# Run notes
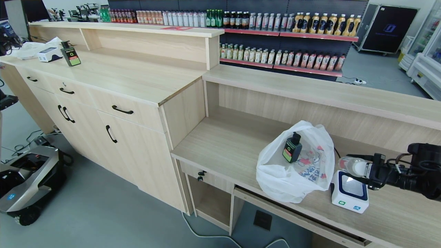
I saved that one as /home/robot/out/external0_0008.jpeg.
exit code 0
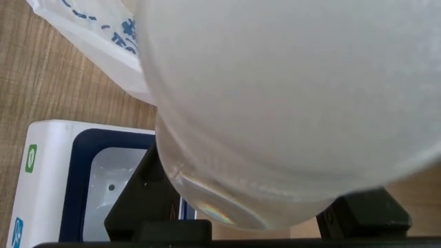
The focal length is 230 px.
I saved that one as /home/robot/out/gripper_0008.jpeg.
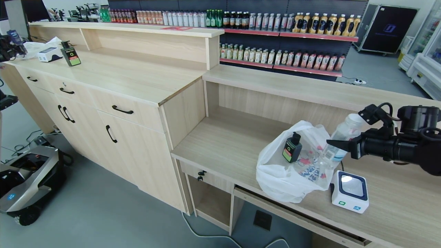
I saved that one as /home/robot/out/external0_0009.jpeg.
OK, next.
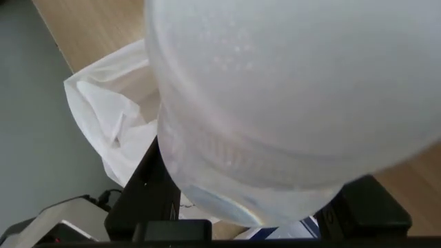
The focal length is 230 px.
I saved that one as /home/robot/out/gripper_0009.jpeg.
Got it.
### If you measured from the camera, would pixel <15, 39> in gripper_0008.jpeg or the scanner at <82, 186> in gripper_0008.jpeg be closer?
scanner at <82, 186> in gripper_0008.jpeg

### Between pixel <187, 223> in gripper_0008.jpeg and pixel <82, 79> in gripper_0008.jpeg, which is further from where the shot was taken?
pixel <82, 79> in gripper_0008.jpeg

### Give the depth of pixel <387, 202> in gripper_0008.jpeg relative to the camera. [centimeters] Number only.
7.3

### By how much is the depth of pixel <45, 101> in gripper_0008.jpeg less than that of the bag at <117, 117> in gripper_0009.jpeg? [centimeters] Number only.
9.0

